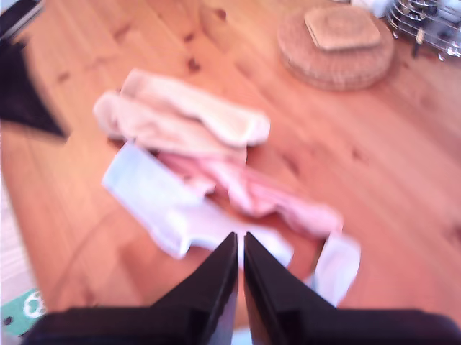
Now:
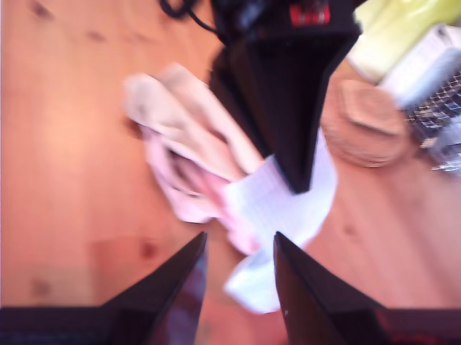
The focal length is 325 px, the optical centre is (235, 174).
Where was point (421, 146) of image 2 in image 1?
[417, 41]
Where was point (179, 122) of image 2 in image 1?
[149, 123]
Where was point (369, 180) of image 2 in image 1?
[367, 99]
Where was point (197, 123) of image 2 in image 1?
[168, 115]
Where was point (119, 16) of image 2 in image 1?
[76, 49]
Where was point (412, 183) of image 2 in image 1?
[417, 84]
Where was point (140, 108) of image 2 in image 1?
[115, 123]
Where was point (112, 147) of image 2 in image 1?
[103, 168]
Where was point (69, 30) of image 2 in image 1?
[38, 82]
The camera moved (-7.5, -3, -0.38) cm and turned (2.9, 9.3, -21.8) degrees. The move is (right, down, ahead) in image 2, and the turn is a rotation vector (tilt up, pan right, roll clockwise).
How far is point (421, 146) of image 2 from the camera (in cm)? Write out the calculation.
Match in image 1: (417, 41)
Lens distortion: small
Corrected for the turn = (417, 41) rotated by (-2.9, -9.3, 21.8) degrees = (381, 129)
Parallax in x = 381 - 421 = -40 px
Pixels from centre = 381 - 235 = 146 px
Depth = (focal length * move right - pixels from centre * move ahead) / parallax = (325 * (-7.5) - 146 * (-0.38)) / (-40) = (-2437.5 - (-55.48)) / (-40) = -2382.02 / (-40) = 59.6 cm
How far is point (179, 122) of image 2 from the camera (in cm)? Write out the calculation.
Match in image 1: (149, 123)
Lens distortion: small
Corrected for the turn = (149, 123) rotated by (-2.9, -9.3, 21.8) degrees = (116, 98)
Parallax in x = 116 - 179 = -63 px
Pixels from centre = 116 - 235 = -119 px
Depth = (focal length * move right - pixels from centre * move ahead) / parallax = (325 * (-7.5) - (-119) * (-0.38)) / (-63) = (-2437.5 - 45.22) / (-63) = -2482.72 / (-63) = 39.4 cm
